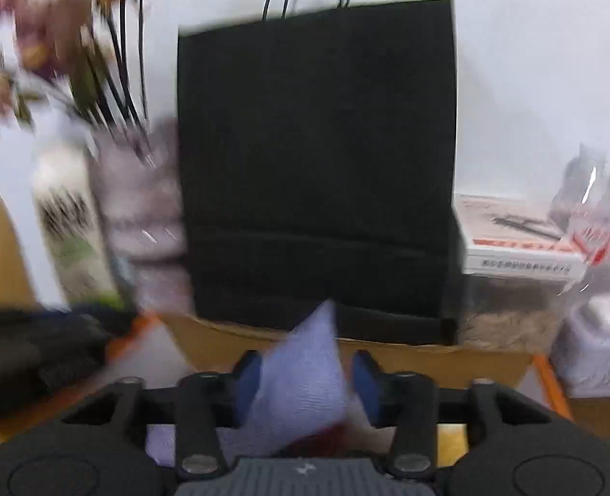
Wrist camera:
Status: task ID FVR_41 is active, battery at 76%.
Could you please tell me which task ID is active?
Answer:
The task ID is FVR_41.
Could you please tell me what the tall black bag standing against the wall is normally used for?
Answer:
A bag like that is normally used for carrying shopping or gifts.
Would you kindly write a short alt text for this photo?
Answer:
A blurry view over a black gripper of an open box with a lilac item inside, with a black bag, flowers and containers behind it.
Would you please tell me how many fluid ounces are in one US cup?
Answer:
There are 8 US fluid ounces in one US cup.
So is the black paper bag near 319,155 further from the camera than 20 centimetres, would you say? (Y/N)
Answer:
Y
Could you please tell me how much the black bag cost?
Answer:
Sorry, the photo can't show its price.
